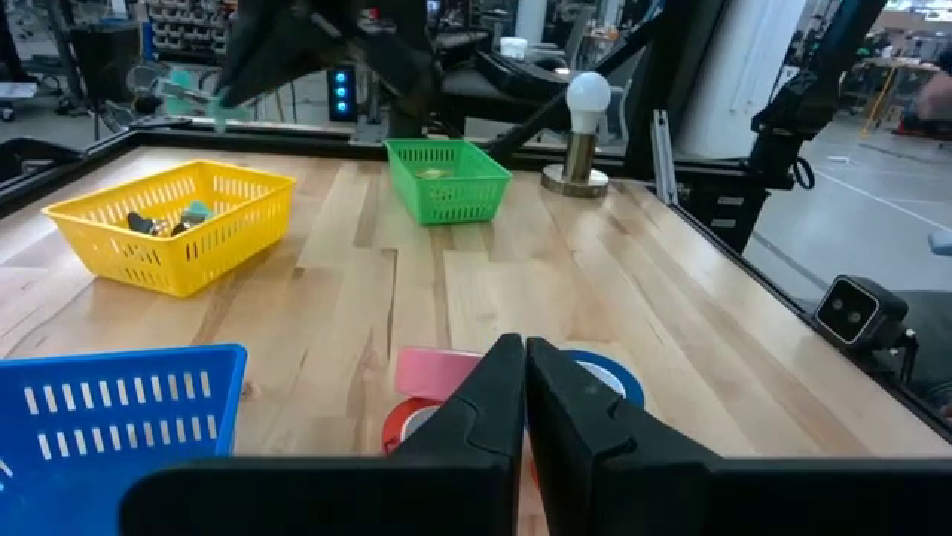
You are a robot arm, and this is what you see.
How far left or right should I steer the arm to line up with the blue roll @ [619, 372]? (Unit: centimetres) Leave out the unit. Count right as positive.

+6.4

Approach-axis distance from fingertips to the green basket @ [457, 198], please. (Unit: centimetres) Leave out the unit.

43.0

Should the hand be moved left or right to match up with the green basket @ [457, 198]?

left

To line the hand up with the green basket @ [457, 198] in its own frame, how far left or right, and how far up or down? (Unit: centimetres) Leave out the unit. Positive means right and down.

(-3.7, +5.0)

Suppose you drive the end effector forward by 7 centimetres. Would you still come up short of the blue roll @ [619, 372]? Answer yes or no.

Yes.

